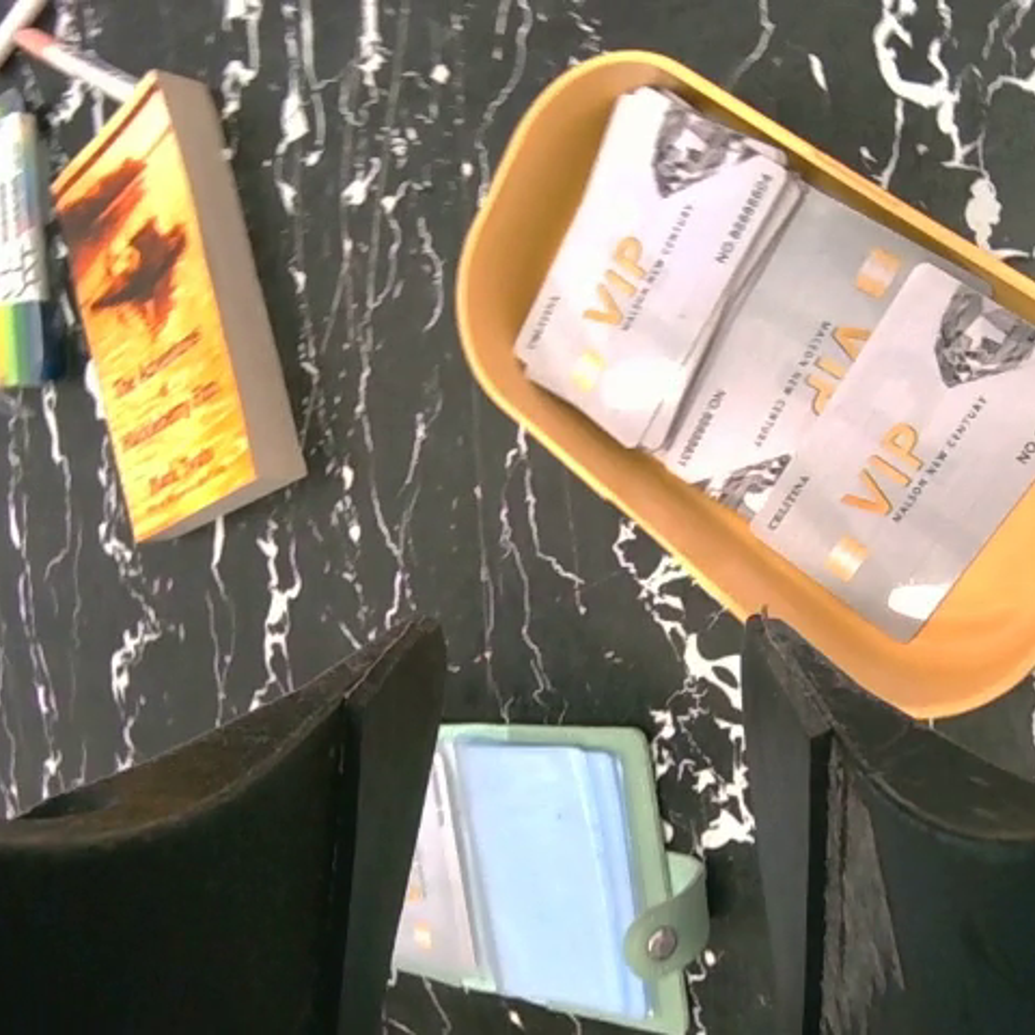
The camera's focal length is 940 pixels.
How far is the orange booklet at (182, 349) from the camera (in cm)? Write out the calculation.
True size ≈ 17.7 cm
Edge pixels: (125, 109), (221, 512)
Apparent size = √((221 - 125)² + (512 - 109)²) = 414 px
Distance from the camera = focal length · true size / apparent size = 940 · 17.7 / 414 = 40.2 cm
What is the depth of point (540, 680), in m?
0.33
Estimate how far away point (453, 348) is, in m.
0.34
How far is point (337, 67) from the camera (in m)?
0.35
